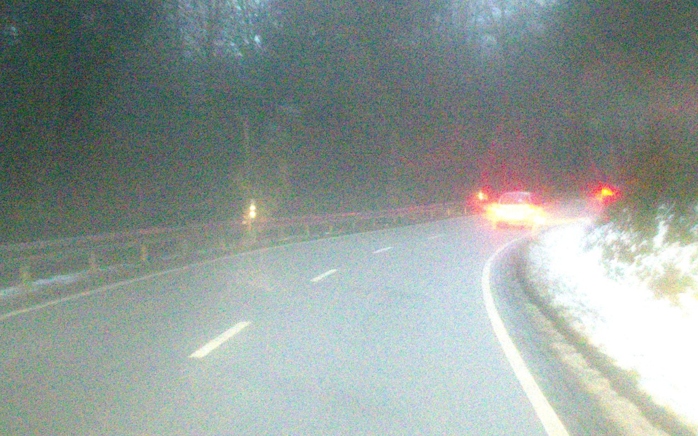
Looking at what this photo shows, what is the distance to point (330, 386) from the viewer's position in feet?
41.0

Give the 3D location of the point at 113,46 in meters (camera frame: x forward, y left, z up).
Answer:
(42.28, 6.34, 4.59)

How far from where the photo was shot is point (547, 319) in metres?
20.2

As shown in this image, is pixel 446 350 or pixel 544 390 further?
pixel 446 350

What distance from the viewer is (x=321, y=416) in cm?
1085

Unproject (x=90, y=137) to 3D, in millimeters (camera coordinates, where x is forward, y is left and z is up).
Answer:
(36000, 5924, 1831)

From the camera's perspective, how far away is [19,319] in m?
18.4

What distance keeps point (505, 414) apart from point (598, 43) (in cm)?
4473

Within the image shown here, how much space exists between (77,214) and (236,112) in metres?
21.9

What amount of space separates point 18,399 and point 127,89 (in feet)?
109

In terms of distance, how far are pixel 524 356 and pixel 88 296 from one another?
28.3 feet

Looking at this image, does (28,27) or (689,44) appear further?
(689,44)

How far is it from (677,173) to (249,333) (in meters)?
11.3

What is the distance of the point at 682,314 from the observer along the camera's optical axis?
17.4 metres

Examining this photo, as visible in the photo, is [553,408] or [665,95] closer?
[553,408]

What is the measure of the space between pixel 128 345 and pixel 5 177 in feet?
70.9

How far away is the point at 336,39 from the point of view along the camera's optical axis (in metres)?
65.2

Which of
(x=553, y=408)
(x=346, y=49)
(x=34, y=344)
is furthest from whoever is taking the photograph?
(x=346, y=49)

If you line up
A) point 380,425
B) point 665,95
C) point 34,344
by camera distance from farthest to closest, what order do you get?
point 665,95
point 34,344
point 380,425

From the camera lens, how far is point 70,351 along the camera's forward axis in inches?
578

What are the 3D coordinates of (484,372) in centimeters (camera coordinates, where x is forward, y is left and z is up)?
(1362, -118, -133)

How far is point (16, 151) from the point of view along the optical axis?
1423 inches

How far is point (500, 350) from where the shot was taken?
15848mm
